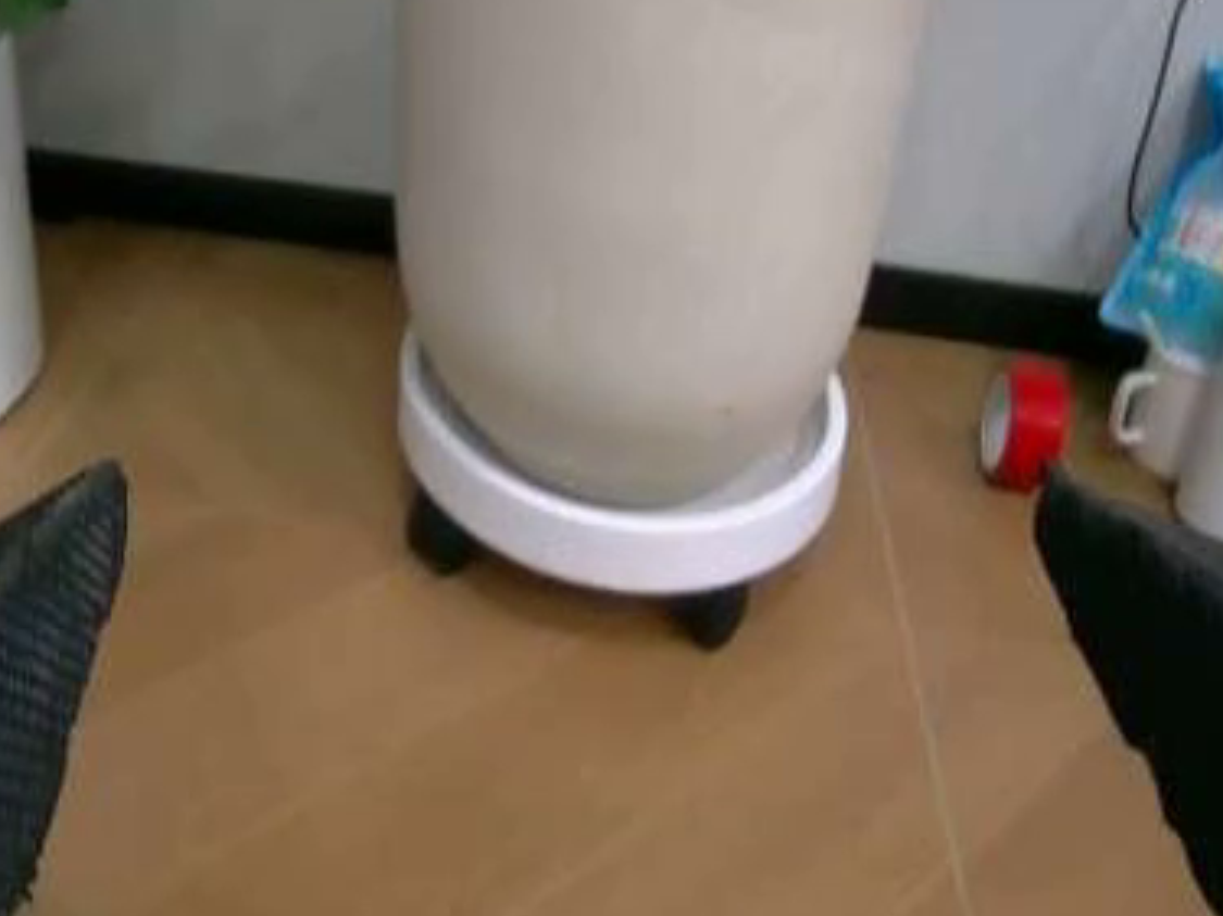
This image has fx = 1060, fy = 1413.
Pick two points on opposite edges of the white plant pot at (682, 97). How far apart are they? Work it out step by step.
Actual size: about 34.7 cm
Edges: (399, 97), (905, 97)
Size in the image = 905 - 399 = 506 px
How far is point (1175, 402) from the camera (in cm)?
100.4
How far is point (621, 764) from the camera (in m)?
0.76
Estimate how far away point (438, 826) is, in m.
0.72
